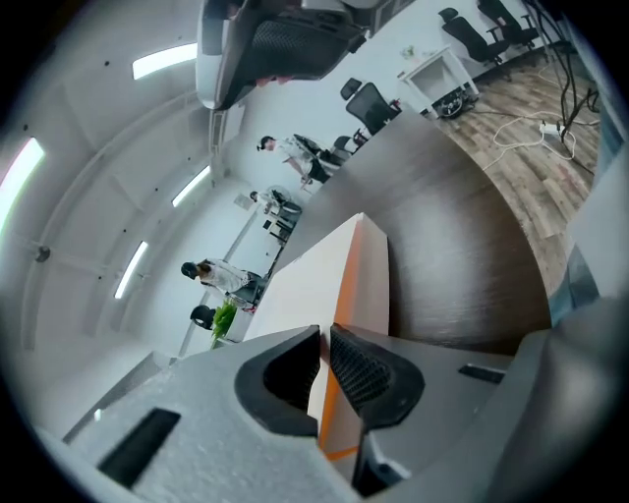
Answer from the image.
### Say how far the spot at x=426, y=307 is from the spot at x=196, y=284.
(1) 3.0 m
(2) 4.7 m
2

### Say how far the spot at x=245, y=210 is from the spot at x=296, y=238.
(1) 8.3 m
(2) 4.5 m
2

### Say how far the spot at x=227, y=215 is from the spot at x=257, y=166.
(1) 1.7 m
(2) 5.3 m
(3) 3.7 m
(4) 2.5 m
1

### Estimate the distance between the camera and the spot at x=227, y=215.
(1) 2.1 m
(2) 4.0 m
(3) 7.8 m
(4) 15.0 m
2

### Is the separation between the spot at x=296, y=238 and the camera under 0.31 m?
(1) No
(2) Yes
1

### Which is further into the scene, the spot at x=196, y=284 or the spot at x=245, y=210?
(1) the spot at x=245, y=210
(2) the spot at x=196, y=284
1

